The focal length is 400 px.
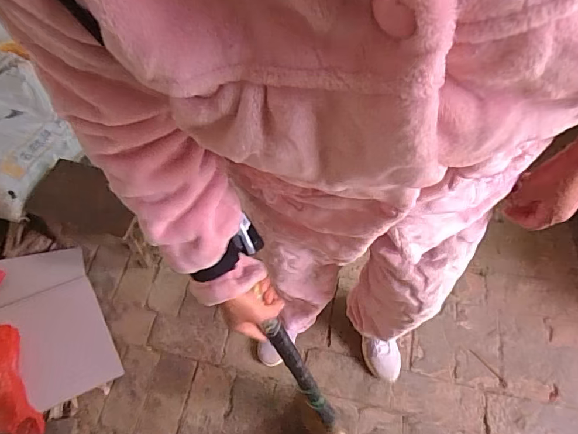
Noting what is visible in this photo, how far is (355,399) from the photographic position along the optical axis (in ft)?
3.583

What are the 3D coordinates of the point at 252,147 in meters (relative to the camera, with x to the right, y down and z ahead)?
(-0.022, -0.040, 0.235)

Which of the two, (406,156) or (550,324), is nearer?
(406,156)

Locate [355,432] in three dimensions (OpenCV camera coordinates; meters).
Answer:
(0.173, 0.572, 1.050)

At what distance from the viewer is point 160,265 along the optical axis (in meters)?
1.271

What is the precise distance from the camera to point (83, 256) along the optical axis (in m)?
1.246

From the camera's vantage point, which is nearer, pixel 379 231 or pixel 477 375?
pixel 379 231

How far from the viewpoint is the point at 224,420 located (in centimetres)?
105.2

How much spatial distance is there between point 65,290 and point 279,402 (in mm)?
761

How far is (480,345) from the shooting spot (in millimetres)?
1175

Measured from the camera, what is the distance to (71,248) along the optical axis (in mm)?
1237

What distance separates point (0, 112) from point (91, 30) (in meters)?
1.282

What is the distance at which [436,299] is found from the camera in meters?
0.669

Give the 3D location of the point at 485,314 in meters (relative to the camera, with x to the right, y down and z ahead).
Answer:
(0.562, 0.287, 1.223)

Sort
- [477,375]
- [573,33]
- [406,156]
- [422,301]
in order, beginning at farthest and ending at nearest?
[477,375]
[422,301]
[406,156]
[573,33]

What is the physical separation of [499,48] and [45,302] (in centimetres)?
132.2

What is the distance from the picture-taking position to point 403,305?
2.303ft

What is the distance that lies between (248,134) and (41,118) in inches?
51.83

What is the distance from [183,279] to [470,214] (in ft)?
3.150

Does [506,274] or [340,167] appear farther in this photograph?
[506,274]

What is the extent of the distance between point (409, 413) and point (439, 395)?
94 millimetres

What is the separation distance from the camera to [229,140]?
0.790 ft

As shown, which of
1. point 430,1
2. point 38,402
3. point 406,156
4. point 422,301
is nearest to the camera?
point 430,1
